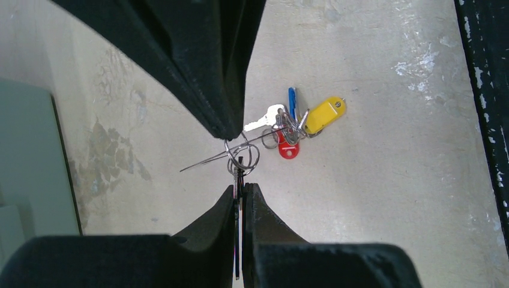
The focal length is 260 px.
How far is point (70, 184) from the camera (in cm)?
37.7
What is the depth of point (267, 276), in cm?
3.2
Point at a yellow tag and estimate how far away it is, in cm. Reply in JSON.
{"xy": [324, 114], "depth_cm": 26.3}
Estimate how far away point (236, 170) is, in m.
0.131
